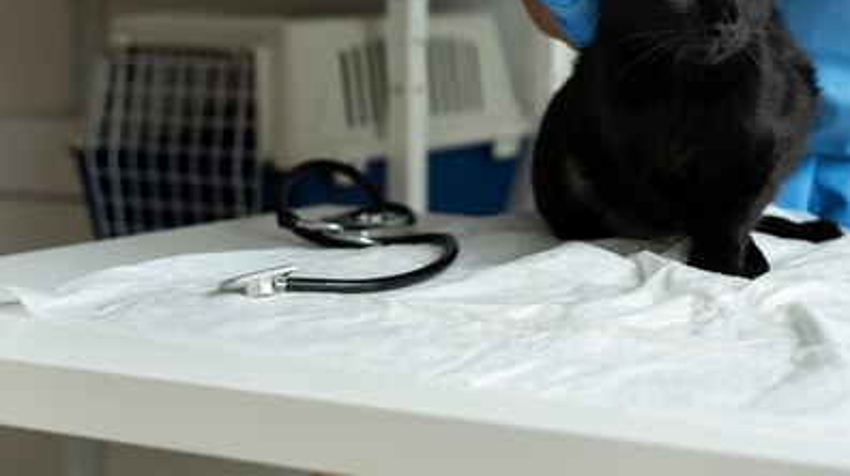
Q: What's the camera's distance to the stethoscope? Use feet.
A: 5.5 ft
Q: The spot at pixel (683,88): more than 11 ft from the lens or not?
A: no
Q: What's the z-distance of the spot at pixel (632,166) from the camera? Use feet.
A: 5.3 ft
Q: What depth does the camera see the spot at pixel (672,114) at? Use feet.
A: 5.3 ft
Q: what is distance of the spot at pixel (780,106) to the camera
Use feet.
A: 5.3 ft
